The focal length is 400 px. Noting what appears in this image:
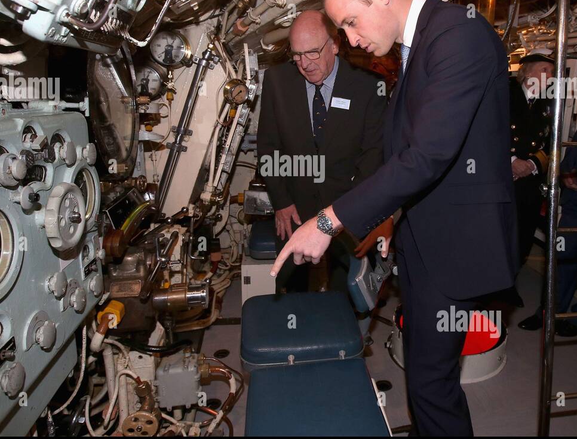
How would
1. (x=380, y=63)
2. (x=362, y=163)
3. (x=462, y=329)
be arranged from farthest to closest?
1. (x=380, y=63)
2. (x=362, y=163)
3. (x=462, y=329)

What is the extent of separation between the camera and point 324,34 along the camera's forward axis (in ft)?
8.85

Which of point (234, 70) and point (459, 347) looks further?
point (234, 70)

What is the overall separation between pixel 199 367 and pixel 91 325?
63cm

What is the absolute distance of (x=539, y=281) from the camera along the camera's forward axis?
4594 mm

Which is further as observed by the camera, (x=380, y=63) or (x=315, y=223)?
(x=380, y=63)

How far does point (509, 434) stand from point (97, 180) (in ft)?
9.18

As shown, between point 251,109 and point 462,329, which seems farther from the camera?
point 251,109

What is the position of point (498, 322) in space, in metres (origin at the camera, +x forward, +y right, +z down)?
(3.10, 1.59, 0.77)

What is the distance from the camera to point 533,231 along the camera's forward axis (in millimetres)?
3993

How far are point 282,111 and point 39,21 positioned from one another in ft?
7.01

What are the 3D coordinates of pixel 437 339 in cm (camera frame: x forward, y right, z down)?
(169, 61, 49)

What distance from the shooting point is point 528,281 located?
4.62 metres

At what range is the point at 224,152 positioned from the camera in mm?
3466

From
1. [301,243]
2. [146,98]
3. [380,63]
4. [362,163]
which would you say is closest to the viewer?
[301,243]

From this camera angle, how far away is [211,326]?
12.8 feet

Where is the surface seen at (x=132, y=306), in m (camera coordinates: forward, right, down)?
(2.06, -0.78, 0.43)

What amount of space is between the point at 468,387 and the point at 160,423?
83.9 inches

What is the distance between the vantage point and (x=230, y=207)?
527cm

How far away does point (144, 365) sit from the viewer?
2.27 m

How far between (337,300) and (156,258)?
40.3 inches

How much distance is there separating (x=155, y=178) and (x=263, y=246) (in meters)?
1.25
